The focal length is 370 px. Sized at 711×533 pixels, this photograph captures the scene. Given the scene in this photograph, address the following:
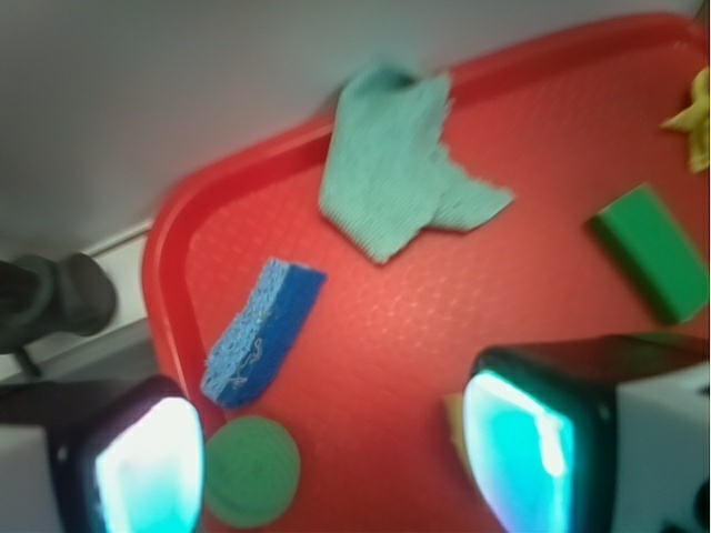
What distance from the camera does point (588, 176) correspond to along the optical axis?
0.18 meters

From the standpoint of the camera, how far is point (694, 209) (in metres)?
0.17

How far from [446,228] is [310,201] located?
0.07 meters

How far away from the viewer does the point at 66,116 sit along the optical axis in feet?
0.46

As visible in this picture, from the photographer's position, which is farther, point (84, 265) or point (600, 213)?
point (84, 265)

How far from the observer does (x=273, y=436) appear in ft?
0.48

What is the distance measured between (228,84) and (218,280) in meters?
0.09

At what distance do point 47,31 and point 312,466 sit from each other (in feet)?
0.66

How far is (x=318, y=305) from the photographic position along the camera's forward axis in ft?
0.59

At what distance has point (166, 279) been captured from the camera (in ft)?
0.60

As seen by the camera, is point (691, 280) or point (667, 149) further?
point (667, 149)

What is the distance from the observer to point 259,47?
0.15m

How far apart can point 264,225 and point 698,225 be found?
222 mm

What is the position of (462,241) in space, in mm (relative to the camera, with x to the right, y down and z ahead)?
(61, -15, 179)

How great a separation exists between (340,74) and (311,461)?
18.1 cm

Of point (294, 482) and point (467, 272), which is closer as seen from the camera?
point (294, 482)

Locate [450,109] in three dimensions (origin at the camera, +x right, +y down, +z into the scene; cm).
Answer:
(6.1, -8.8, 19.4)

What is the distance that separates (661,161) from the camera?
0.577 feet

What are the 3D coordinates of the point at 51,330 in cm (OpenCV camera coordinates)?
(-14.7, 3.0, 17.9)

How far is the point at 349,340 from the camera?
0.572ft

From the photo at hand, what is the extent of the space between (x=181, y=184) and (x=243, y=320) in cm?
8.5
